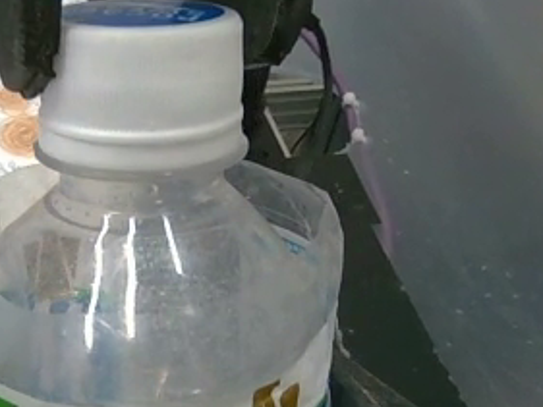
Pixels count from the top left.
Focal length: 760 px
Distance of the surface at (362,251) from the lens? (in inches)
18.9 in
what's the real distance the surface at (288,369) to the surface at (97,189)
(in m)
0.037 m
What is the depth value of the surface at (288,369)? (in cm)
10.5 cm
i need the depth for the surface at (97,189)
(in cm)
10.4 cm
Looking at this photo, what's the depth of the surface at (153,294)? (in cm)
9.9 cm
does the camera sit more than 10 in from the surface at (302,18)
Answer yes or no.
yes
